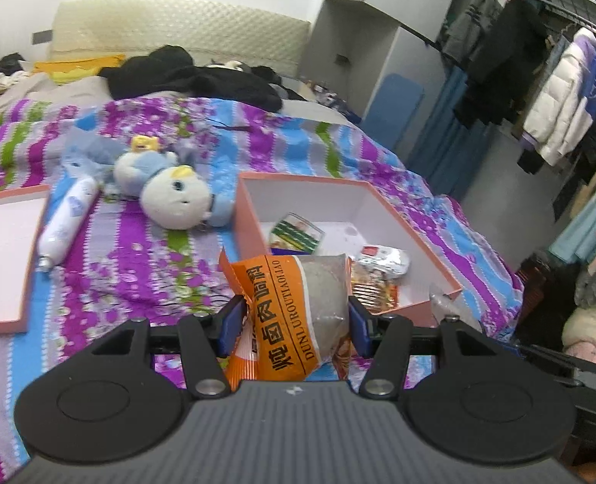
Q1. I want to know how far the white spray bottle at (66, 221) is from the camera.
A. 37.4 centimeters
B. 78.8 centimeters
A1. A. 37.4 centimeters

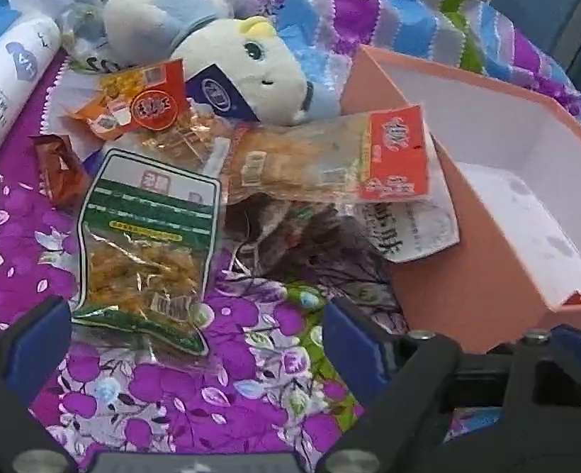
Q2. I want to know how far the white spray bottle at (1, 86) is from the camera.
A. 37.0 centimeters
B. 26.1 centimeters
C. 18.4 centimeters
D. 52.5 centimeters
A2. A. 37.0 centimeters

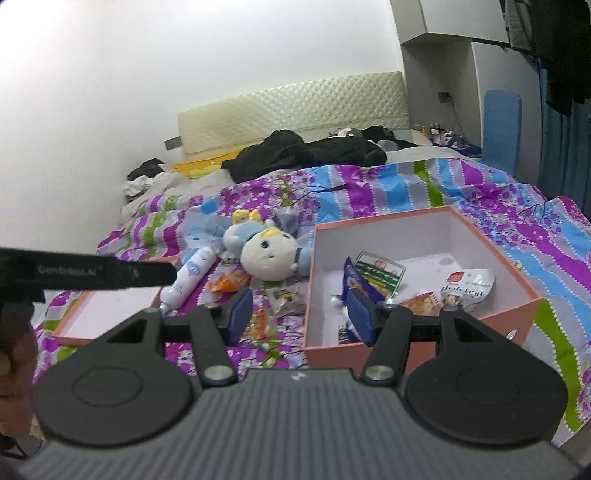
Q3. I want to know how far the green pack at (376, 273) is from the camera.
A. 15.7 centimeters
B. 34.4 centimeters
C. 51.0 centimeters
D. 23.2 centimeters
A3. C. 51.0 centimeters

